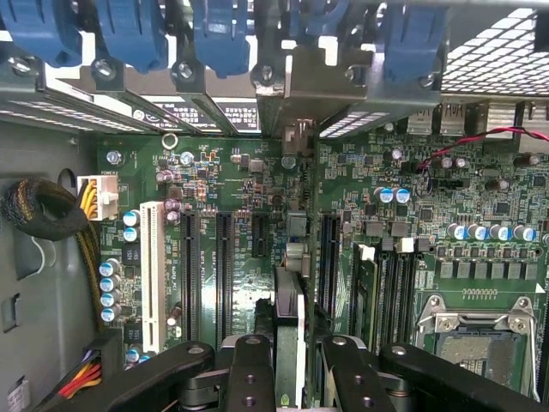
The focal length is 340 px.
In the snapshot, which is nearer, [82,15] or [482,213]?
[82,15]

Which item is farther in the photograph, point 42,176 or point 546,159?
point 546,159

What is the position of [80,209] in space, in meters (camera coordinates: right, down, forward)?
(-0.092, 0.000, 0.160)

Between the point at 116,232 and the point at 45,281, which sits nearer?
the point at 45,281

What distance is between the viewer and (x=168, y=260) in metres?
0.200

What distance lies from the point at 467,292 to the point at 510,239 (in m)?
0.041

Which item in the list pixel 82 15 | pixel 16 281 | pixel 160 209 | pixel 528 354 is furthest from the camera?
pixel 528 354

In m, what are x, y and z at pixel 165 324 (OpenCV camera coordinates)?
(-0.065, 0.069, 0.202)

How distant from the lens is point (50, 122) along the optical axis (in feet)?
0.458

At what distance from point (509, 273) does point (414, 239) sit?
65 mm

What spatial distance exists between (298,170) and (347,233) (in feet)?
0.154

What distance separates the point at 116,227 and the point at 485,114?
0.209 m

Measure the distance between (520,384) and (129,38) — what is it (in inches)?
10.91

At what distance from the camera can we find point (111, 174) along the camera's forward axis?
194 millimetres

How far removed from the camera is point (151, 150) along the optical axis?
193 mm

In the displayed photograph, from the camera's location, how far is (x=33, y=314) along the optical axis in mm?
154

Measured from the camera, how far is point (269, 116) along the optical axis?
0.121 m

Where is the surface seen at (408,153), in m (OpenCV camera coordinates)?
(0.078, -0.033, 0.195)

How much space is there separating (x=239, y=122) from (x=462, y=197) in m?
0.141

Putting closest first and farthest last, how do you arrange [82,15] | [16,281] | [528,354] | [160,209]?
[82,15]
[16,281]
[160,209]
[528,354]

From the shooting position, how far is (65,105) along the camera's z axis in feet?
0.345

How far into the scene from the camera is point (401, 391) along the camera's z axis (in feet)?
0.303

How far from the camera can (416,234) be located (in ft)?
0.661
